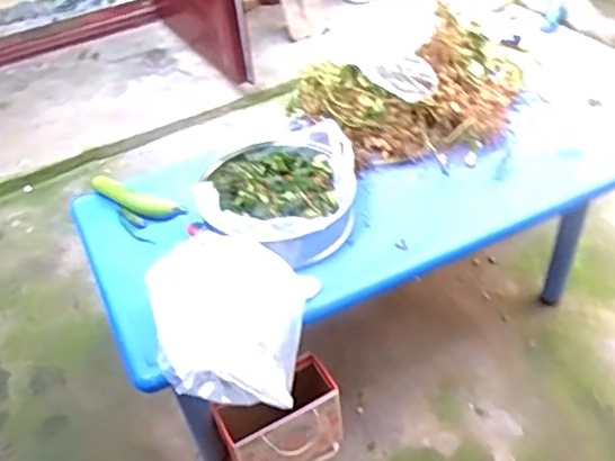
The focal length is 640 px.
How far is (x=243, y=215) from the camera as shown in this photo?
4.017ft

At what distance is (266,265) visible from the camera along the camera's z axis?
3.812ft

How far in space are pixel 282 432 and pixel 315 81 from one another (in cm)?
86.6

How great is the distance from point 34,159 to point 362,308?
1.42 meters

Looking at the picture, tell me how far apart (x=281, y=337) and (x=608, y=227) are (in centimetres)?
123.1

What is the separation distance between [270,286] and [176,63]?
74.72 inches

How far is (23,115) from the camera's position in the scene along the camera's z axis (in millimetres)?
2462

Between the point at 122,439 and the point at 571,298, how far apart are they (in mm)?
1187

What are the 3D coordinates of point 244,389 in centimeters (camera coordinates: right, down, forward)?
(-10.3, 26.3, 105.9)

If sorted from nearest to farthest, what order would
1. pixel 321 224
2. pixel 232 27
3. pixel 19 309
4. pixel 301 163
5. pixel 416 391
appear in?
pixel 321 224, pixel 301 163, pixel 416 391, pixel 19 309, pixel 232 27

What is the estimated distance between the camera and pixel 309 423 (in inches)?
53.03

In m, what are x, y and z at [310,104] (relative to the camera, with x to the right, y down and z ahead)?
(0.007, -0.333, 1.685)

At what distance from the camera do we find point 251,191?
1.31 meters

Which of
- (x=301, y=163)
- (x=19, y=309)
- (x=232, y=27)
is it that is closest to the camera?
(x=301, y=163)

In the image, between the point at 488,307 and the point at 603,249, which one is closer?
the point at 488,307

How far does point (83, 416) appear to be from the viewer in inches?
60.58

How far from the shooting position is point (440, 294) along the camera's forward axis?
1667mm

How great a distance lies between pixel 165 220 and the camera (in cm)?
139.2

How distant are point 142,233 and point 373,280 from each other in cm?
51.6

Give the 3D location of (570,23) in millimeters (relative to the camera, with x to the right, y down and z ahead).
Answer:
(1073, -848, 2619)

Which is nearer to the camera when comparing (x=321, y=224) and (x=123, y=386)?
(x=321, y=224)

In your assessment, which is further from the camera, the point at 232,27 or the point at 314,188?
the point at 232,27

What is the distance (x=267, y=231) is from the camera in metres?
1.19
